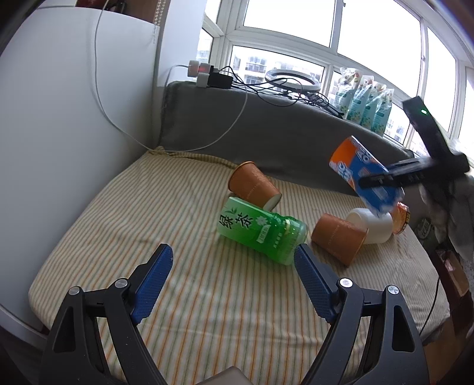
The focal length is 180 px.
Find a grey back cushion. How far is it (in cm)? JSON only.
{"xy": [292, 143], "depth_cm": 44.2}
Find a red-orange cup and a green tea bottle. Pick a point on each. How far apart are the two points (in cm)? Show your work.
Red-orange cup: pixel (247, 182), depth: about 31.0 cm
Green tea bottle: pixel (274, 234), depth: about 21.5 cm
Offset in the image plane: about 7.5 cm
Depth offset = 31.0 - 21.5 = 9.5 cm
Total distance = sqrt(offset in the image plane^2 + depth offset^2) = sqrt(7.5^2 + 9.5^2) = 12.1 cm
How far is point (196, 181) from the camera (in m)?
0.370
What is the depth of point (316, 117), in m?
0.399
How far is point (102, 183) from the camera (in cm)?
32.9
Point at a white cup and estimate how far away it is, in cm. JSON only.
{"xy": [381, 226], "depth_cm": 25.1}
